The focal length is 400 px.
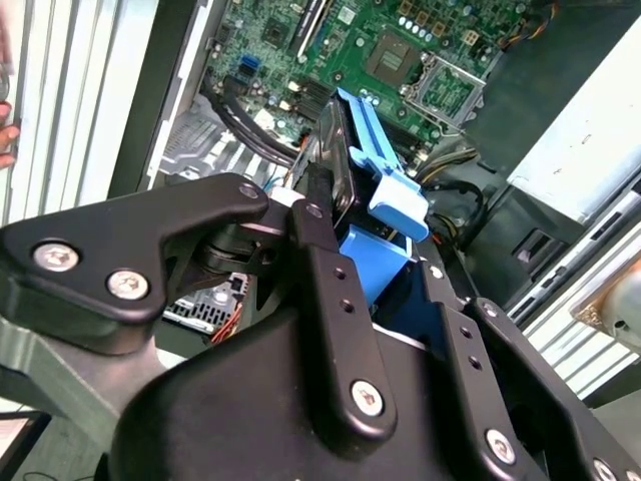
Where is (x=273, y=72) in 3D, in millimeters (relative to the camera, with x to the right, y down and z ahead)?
(-44, -163, 388)

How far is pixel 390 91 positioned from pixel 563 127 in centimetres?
17.3

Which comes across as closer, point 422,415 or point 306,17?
point 422,415

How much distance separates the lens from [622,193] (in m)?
0.29

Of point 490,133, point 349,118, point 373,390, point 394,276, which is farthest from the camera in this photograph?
point 490,133

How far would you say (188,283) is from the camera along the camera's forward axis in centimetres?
10.2

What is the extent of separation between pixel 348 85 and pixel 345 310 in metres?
0.35

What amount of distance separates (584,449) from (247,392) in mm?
70

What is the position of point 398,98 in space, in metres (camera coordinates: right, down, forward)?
(0.080, -0.140, 0.398)

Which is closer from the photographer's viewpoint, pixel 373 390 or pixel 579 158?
pixel 373 390

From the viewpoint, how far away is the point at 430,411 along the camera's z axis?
3.03 inches

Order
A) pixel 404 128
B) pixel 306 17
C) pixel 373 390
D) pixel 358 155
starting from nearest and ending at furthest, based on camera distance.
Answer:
pixel 373 390 → pixel 358 155 → pixel 306 17 → pixel 404 128

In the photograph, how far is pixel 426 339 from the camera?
9.8 centimetres

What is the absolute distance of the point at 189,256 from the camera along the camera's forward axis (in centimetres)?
9.6

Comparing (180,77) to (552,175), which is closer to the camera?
(180,77)

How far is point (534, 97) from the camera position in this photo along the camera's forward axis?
0.30m

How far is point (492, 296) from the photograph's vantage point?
37.7 cm

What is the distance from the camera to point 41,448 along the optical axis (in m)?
2.21

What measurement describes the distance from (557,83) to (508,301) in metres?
0.18

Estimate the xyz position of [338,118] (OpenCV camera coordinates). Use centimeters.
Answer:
(0.9, -5.8, 19.3)

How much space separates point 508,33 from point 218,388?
41.8 centimetres

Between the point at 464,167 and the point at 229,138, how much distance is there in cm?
25.7

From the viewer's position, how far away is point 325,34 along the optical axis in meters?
0.37
